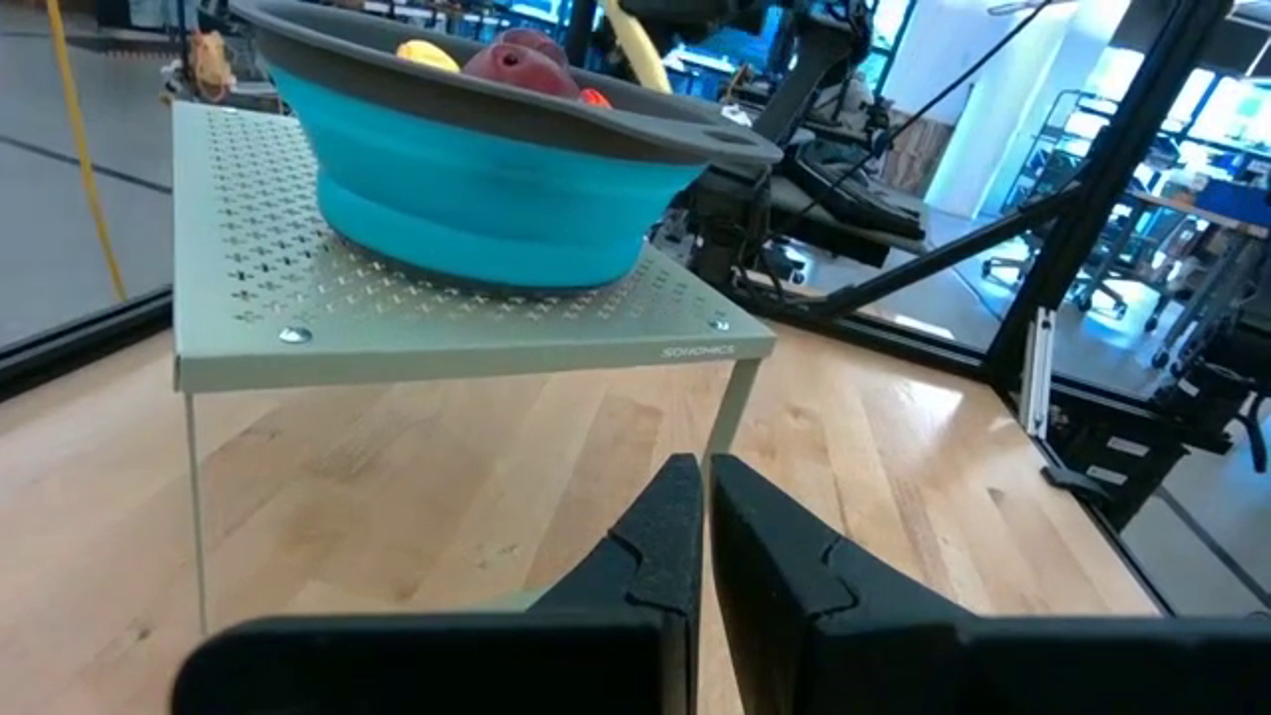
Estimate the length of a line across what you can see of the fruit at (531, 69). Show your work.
Actual span ≈ 3.1 cm
Edge pixels: (477, 55), (573, 80)
Span in pixels = sqrt((573 - 477)^2 + (80 - 55)^2) = 99 px
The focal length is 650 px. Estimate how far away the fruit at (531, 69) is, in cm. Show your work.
Depth = focal length * actual span / span in pixels = 650 * 3.1 / 99 = 20.4 cm
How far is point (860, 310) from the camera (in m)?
0.85
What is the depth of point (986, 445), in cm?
62.0
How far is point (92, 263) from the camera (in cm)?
216.7
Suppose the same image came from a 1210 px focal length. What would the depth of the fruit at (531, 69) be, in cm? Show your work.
Depth = focal length * actual span / span in pixels = 1210 * 3.1 / 99 = 37.9 cm
